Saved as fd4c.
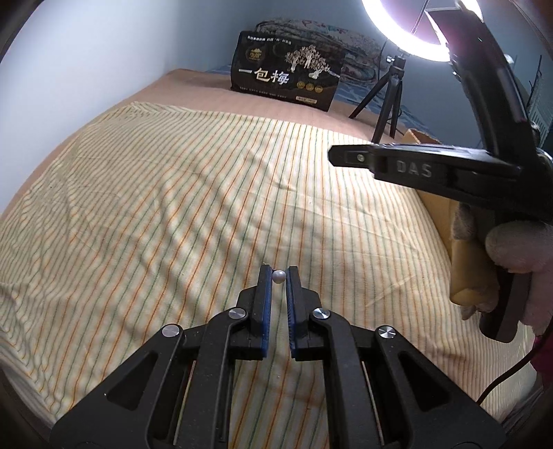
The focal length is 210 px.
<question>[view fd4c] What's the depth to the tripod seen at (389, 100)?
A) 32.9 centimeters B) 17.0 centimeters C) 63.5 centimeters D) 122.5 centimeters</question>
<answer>A) 32.9 centimeters</answer>
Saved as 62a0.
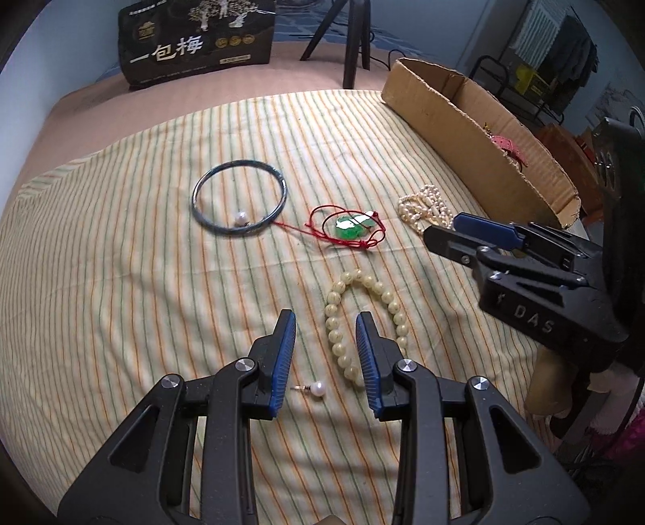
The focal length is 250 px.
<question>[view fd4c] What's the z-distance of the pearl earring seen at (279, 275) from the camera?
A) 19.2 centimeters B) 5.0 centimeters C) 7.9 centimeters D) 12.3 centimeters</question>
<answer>D) 12.3 centimeters</answer>
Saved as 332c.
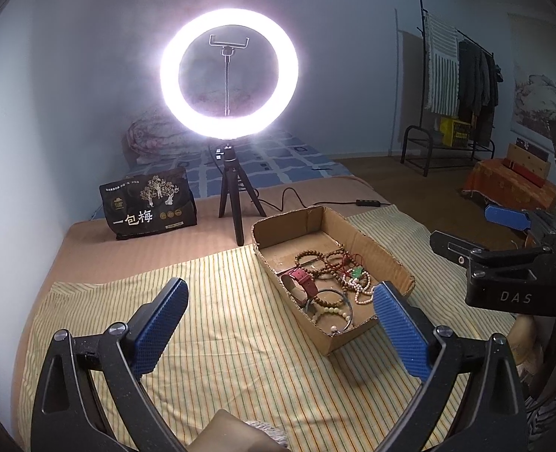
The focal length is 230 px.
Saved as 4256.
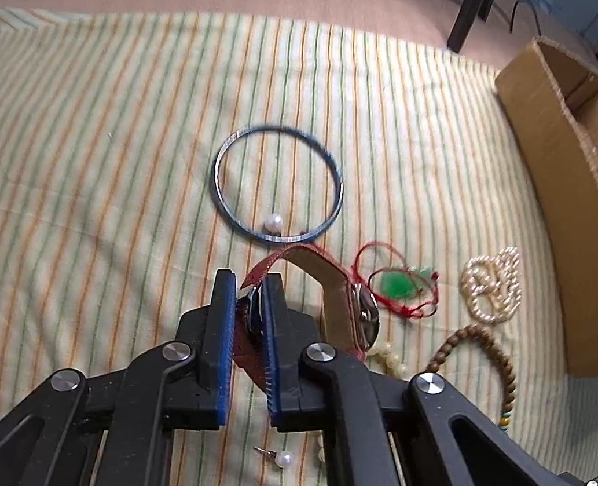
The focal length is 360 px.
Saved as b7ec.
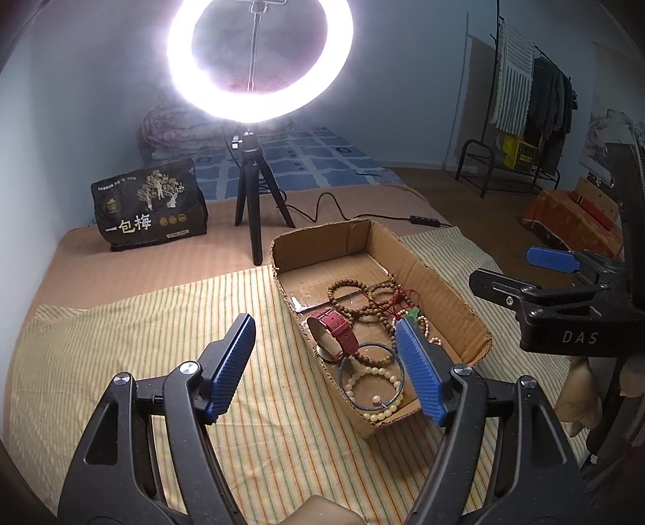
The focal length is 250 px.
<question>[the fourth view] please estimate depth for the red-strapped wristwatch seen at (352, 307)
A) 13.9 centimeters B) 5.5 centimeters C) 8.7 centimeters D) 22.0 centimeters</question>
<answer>A) 13.9 centimeters</answer>
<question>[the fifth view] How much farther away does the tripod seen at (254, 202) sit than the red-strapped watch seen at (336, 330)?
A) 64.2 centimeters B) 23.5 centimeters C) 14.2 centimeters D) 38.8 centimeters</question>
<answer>C) 14.2 centimeters</answer>
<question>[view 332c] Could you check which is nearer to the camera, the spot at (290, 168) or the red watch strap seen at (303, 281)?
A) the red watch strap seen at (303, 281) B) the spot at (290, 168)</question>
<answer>A) the red watch strap seen at (303, 281)</answer>
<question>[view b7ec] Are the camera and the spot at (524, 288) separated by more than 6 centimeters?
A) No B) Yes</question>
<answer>B) Yes</answer>
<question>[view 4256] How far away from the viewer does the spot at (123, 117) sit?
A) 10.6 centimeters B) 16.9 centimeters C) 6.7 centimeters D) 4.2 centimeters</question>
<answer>B) 16.9 centimeters</answer>
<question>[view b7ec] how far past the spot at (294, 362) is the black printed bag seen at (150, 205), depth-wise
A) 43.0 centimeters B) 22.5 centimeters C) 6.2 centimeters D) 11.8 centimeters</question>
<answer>D) 11.8 centimeters</answer>
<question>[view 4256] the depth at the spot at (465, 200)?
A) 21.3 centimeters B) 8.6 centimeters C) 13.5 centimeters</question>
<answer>A) 21.3 centimeters</answer>
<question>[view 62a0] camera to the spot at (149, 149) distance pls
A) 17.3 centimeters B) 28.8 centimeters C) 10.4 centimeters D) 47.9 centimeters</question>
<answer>A) 17.3 centimeters</answer>
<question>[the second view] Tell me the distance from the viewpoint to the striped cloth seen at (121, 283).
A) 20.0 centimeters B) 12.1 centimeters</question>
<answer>B) 12.1 centimeters</answer>
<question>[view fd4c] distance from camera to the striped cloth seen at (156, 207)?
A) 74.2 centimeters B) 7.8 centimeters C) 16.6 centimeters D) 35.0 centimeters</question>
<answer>C) 16.6 centimeters</answer>
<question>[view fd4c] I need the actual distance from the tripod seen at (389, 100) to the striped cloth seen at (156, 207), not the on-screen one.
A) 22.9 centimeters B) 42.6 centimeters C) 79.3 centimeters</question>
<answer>B) 42.6 centimeters</answer>
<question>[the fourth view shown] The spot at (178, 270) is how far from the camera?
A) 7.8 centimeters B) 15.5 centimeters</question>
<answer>B) 15.5 centimeters</answer>
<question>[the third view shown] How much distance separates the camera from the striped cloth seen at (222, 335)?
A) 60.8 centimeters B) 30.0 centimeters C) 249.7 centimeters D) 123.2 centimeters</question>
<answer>B) 30.0 centimeters</answer>
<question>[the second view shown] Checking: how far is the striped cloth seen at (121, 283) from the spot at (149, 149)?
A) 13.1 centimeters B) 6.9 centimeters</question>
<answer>A) 13.1 centimeters</answer>
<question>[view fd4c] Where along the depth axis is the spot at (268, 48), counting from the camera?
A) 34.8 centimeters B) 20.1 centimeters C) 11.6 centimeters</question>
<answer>A) 34.8 centimeters</answer>
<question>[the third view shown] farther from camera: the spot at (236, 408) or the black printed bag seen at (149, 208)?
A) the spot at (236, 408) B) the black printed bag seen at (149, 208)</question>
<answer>B) the black printed bag seen at (149, 208)</answer>
